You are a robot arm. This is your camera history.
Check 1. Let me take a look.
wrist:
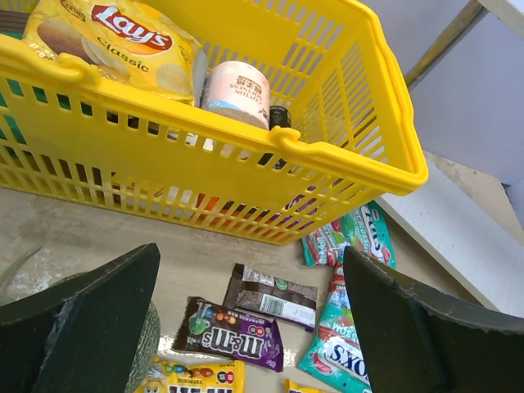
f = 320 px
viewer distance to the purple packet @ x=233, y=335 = 37.1 centimeters
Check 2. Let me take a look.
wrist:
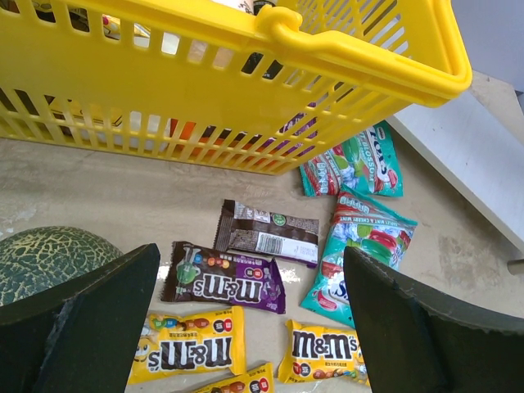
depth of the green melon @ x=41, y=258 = 19.3 centimeters
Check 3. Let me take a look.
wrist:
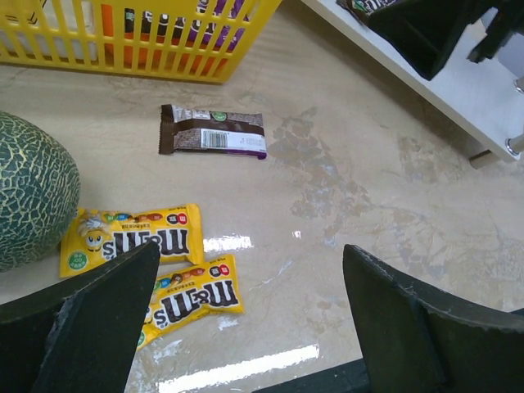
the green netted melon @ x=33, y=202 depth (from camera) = 20.8 centimeters
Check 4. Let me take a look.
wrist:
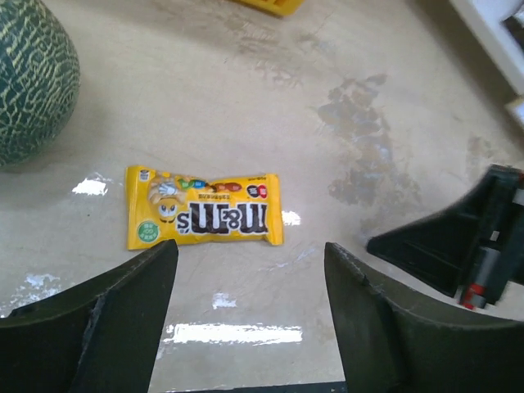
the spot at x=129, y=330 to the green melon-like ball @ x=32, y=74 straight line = 14.0 centimeters
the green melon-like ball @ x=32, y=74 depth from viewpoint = 15.8 centimeters
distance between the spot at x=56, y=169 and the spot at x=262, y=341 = 21.8 centimeters
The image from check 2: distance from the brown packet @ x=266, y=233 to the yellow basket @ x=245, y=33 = 24.0 centimeters
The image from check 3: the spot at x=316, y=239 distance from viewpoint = 39.7 centimeters
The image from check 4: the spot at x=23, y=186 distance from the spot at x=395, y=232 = 29.4 centimeters
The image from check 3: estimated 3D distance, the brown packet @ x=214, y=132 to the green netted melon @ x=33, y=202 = 20.3 centimeters
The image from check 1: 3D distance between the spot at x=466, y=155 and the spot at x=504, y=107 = 15.4 centimeters
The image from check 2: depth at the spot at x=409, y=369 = 8.1 centimeters
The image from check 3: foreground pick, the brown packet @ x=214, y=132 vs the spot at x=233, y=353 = the spot at x=233, y=353
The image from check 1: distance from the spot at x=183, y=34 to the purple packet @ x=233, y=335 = 38.5 centimeters
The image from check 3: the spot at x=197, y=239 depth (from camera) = 33.5 centimeters
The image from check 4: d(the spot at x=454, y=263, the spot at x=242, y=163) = 19.5 centimeters
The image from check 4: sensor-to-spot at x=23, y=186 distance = 23.1 centimeters
